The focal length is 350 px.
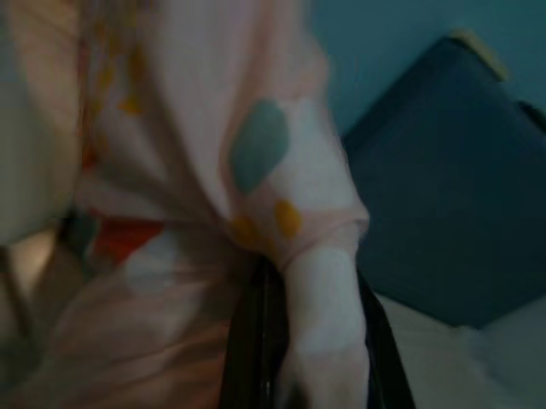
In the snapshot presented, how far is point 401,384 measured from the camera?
0.210 ft

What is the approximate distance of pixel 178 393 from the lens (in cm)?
9.2

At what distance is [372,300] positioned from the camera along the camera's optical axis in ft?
0.243

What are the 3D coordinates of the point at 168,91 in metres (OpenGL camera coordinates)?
(-0.028, 0.030, -0.091)

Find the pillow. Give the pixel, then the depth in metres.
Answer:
(324, 290), 0.068 metres

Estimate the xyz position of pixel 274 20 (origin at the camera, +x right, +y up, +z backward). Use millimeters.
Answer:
(0, 48, -91)

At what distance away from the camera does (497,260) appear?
2.663 feet

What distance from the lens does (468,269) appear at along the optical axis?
32.17 inches

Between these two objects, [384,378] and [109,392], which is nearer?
[384,378]

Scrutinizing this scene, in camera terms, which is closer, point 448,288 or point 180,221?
point 180,221

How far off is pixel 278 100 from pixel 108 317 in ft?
0.269

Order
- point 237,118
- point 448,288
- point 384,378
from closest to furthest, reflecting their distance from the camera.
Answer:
point 384,378
point 237,118
point 448,288

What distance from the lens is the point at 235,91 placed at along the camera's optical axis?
94 mm

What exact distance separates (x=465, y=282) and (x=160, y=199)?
0.911m

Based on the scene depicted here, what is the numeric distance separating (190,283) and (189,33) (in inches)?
2.84

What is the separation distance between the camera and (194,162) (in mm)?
92

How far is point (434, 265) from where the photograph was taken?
80.6 cm
